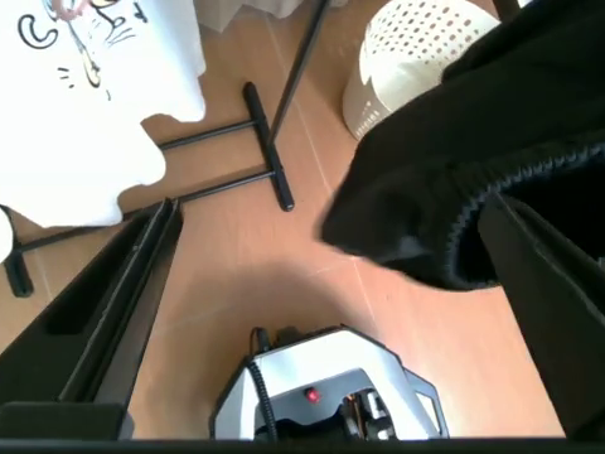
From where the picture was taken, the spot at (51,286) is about 110.2 centimeters away.
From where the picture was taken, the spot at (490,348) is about 132.6 centimeters away.
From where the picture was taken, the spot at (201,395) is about 114.2 centimeters away.
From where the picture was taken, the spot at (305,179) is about 127.1 centimeters away.
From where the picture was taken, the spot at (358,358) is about 97.8 centimeters away.
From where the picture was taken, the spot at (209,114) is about 123.9 centimeters away.
